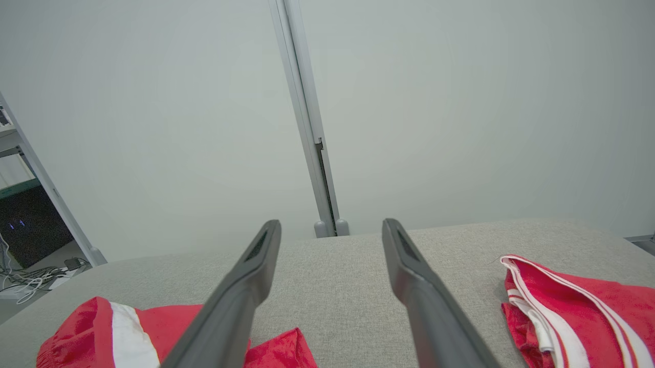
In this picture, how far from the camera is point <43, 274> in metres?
1.326
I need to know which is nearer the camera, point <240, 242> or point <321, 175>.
point <321, 175>
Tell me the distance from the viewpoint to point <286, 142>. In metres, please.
0.733
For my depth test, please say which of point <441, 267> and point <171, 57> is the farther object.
point <171, 57>
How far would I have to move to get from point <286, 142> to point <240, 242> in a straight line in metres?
0.402
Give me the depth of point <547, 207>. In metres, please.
0.694
